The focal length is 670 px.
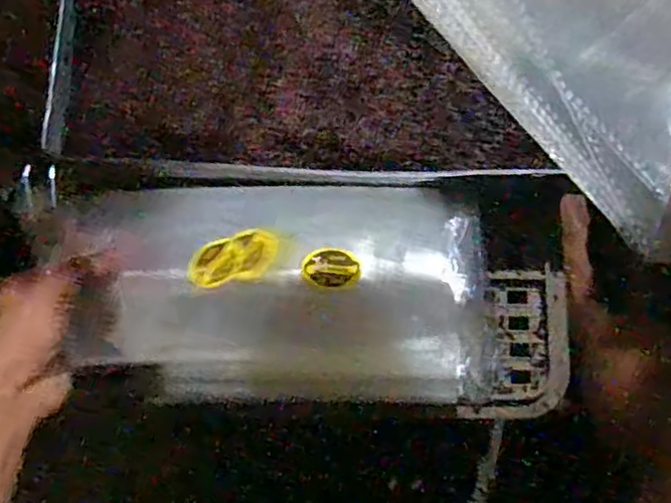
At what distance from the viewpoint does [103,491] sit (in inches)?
16.87

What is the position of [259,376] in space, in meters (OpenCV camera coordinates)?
(-0.054, 0.089, 0.471)

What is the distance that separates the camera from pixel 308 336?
0.475m

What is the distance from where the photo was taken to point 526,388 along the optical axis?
0.514 meters

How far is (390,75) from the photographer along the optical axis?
52.4 cm

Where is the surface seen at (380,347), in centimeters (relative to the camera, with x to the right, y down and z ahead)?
(3.2, 6.8, 47.0)

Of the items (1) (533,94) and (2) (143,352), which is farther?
(2) (143,352)

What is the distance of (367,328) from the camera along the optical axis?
47.2cm

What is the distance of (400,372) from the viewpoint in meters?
0.466

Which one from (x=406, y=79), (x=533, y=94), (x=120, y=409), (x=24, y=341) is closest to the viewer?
(x=533, y=94)

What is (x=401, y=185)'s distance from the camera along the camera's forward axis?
1.644 feet

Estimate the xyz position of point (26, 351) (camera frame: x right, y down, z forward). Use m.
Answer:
(-0.182, 0.059, 0.394)

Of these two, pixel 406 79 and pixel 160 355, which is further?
pixel 406 79

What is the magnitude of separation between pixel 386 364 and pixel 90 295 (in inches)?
8.08

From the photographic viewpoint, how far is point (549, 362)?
51.9 centimetres

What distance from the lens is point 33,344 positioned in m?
0.398

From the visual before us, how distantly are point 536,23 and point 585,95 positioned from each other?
35 millimetres

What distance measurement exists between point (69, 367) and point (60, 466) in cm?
6.1

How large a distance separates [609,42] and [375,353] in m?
0.269

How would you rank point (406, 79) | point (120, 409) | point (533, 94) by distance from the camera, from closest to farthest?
point (533, 94), point (120, 409), point (406, 79)

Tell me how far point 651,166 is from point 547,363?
0.911 feet

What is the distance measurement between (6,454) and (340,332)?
0.722 feet

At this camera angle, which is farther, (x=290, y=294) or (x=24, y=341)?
(x=290, y=294)
